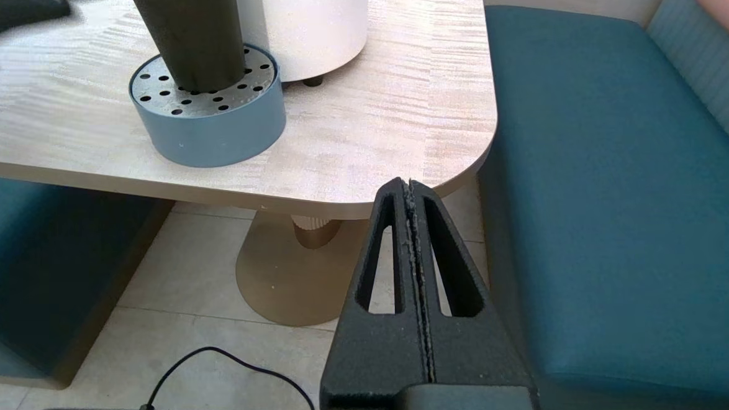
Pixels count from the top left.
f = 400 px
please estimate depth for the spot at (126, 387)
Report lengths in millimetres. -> 904
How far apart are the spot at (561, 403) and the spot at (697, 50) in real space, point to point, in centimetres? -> 99
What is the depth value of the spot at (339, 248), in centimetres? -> 116
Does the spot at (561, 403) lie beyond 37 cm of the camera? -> yes
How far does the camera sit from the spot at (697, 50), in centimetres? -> 101
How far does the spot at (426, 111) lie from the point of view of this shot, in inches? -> 15
